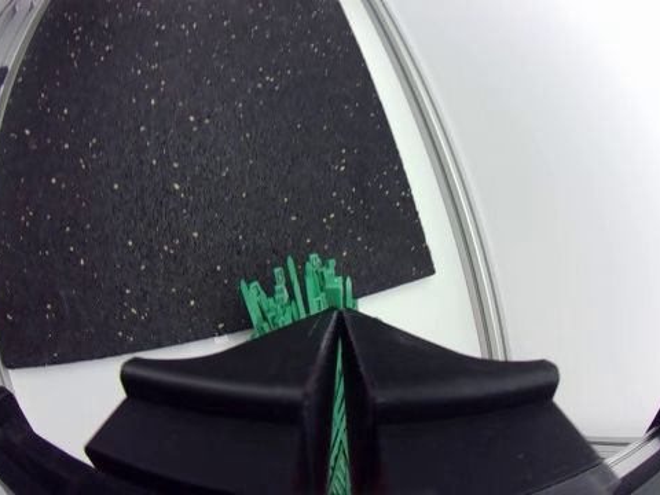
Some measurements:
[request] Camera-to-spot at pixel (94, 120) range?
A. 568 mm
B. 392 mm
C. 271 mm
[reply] C
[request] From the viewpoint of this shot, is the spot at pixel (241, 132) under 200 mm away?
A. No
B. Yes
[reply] A
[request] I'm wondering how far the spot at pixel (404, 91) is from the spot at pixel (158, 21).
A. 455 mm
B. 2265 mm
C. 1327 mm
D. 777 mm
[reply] A
